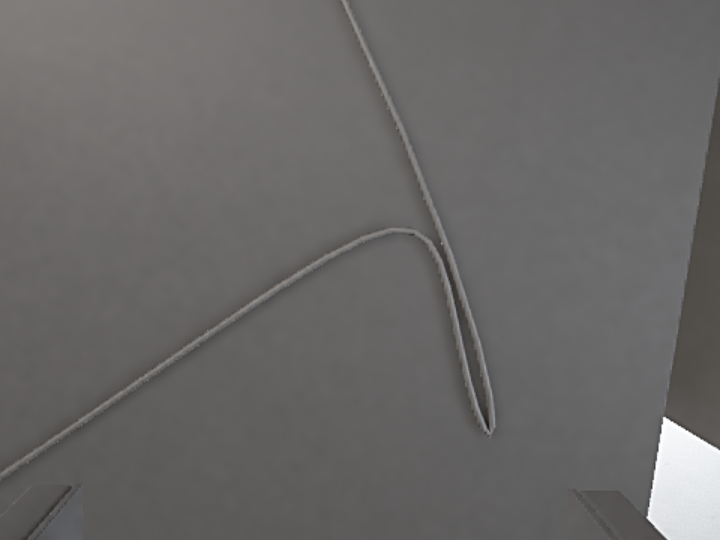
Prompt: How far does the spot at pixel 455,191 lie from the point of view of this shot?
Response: Approx. 278 millimeters.

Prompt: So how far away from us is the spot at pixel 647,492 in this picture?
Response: Approx. 292 millimeters.

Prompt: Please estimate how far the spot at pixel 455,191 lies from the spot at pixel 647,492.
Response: Approx. 156 millimeters.

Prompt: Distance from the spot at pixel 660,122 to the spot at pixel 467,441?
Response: Approx. 160 millimeters.

